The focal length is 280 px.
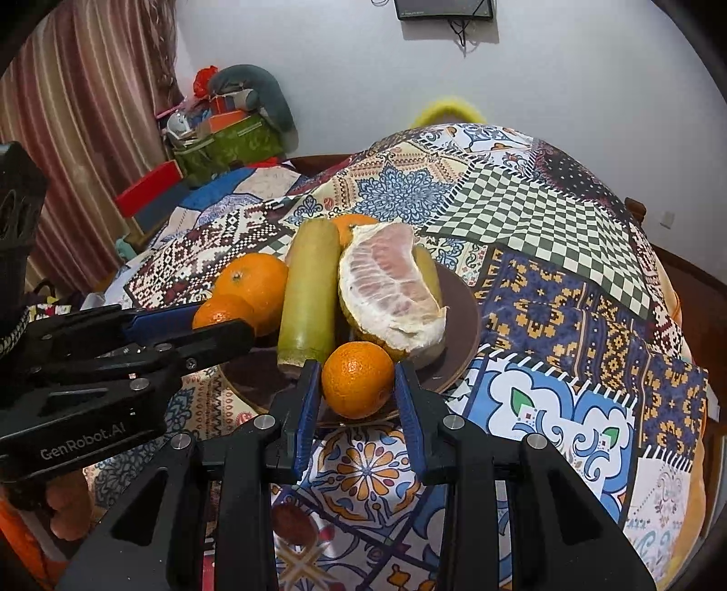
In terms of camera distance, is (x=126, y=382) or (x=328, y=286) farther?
(x=328, y=286)

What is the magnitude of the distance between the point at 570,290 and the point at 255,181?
0.928 metres

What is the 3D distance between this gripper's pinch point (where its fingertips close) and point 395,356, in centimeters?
2.2

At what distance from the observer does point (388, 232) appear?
0.193 meters

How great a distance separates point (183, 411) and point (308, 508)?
11.5cm

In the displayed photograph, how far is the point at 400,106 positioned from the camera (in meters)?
1.075

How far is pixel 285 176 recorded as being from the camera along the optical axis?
33.07 inches

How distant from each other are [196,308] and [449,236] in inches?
8.98

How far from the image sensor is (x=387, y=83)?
3.298ft

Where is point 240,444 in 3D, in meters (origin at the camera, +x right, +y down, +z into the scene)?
(-0.032, 0.039, 0.066)

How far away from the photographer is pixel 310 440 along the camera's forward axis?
0.083m

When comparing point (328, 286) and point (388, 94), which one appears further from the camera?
point (388, 94)

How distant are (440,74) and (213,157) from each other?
1177 mm

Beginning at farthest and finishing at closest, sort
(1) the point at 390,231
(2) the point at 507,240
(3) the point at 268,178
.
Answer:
1. (3) the point at 268,178
2. (2) the point at 507,240
3. (1) the point at 390,231

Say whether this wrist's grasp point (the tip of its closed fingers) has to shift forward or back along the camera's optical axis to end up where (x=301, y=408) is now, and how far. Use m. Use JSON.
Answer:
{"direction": "back", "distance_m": 0.045}

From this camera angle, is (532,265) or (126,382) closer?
(126,382)

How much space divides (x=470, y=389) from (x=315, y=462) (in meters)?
0.097

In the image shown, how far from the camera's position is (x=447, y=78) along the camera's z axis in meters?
0.877

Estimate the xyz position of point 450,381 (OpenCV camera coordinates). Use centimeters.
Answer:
(5.0, 4.2, 13.9)

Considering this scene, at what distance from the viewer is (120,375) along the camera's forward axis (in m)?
0.068

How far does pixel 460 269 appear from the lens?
0.231 m

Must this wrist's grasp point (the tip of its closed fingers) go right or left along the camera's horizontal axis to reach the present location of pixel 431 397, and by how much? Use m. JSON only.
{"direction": "right", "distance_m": 0.025}

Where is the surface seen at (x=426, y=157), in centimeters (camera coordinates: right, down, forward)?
(10.8, -21.7, 37.5)

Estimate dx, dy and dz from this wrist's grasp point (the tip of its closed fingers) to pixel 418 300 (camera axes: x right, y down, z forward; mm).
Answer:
(32, -37, 17)

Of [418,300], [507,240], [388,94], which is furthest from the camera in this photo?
[388,94]

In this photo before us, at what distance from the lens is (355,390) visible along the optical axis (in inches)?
4.16

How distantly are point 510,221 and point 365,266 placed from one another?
20.5cm
